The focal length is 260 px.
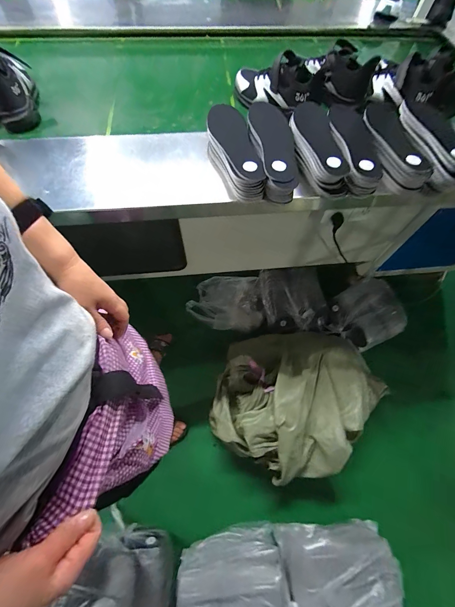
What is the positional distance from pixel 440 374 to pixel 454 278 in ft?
1.812

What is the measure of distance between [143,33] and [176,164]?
2.007 feet

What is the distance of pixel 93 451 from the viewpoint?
0.271 m

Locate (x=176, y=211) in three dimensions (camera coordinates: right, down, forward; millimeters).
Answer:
(-107, -193, 543)

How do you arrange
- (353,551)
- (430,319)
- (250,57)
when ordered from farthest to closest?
1. (430,319)
2. (250,57)
3. (353,551)

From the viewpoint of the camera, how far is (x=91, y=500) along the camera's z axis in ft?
0.844

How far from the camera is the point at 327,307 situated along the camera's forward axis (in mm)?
1122

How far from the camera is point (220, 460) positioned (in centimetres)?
102.6

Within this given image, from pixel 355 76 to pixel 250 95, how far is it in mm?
262

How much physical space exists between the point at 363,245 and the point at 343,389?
54.5 cm

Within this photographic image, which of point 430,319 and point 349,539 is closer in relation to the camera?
point 349,539

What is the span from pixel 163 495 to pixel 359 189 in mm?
1108

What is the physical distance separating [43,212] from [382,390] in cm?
119.4

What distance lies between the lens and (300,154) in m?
0.562

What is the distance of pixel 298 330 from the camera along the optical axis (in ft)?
3.566

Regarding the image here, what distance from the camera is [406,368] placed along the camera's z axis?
115.1 cm

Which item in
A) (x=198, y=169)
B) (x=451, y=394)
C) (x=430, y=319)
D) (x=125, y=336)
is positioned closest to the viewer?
(x=125, y=336)

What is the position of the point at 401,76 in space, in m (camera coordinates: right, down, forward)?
(0.448, -0.584, 0.665)

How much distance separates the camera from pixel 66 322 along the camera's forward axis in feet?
0.811

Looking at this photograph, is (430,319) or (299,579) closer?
(299,579)

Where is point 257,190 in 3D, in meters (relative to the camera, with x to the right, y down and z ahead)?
(0.059, -0.226, 0.514)

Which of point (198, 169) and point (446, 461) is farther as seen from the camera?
point (446, 461)

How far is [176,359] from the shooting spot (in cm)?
111.0
